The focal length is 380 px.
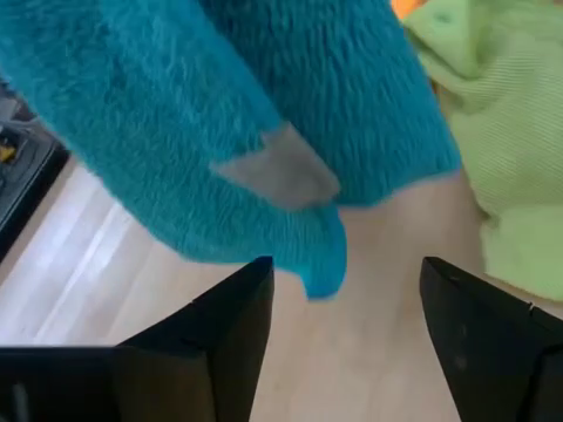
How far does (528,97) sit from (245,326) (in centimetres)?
21.7

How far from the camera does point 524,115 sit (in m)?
0.205

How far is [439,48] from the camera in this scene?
0.855 feet

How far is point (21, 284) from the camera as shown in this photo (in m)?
0.441

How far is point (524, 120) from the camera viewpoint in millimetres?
204

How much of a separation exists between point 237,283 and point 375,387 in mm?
163

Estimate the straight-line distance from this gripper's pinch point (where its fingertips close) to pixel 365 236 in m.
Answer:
0.155

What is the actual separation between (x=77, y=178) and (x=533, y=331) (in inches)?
20.58

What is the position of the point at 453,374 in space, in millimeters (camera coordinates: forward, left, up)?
(83, -39, -38)

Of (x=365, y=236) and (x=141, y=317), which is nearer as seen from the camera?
(x=365, y=236)

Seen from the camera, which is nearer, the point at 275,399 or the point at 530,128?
the point at 530,128

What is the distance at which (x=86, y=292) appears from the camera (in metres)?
0.379

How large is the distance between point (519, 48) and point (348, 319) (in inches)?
7.82

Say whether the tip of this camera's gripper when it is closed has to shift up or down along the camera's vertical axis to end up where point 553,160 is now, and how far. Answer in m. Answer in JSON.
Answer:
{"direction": "up", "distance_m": 0.047}

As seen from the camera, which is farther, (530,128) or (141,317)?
(141,317)

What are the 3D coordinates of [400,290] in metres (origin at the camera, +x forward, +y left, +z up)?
(0.229, -0.074, -0.049)

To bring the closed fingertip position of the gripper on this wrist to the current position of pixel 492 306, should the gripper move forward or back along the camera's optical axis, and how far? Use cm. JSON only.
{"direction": "back", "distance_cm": 3.8}

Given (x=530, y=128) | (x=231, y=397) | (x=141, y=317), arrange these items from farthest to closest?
(x=141, y=317)
(x=530, y=128)
(x=231, y=397)

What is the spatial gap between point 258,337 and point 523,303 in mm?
56

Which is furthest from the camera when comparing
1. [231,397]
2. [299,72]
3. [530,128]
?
[530,128]

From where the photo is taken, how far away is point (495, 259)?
196 mm

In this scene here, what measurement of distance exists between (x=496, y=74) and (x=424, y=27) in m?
0.073

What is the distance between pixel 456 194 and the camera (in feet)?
0.784

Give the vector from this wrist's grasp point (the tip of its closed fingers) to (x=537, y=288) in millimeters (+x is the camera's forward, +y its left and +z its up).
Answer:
(75, -112, -20)

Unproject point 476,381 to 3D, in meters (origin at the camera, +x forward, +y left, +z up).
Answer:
(0.073, -0.039, -0.035)

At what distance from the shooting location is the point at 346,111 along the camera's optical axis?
0.109 metres

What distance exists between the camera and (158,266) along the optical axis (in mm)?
346
